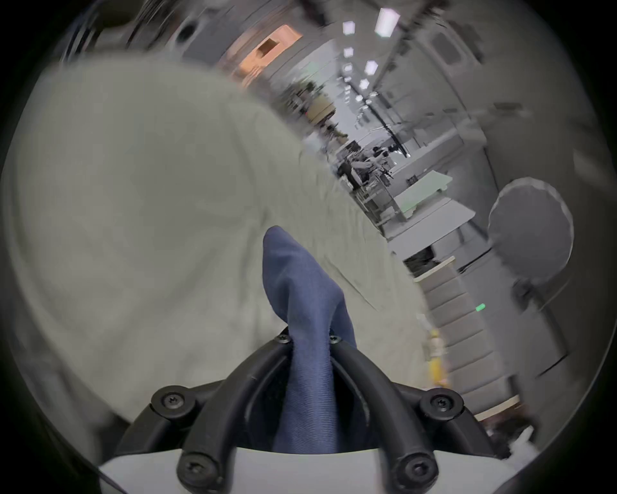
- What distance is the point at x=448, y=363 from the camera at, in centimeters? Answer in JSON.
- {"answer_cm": 72.5}
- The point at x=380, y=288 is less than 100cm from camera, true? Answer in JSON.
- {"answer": true}
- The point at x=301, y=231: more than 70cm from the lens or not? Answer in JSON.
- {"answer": false}
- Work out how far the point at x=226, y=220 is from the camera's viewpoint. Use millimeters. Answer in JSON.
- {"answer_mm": 243}
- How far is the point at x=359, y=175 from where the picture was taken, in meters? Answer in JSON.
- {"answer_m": 4.116}
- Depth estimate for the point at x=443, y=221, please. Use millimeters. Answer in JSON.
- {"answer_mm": 2712}
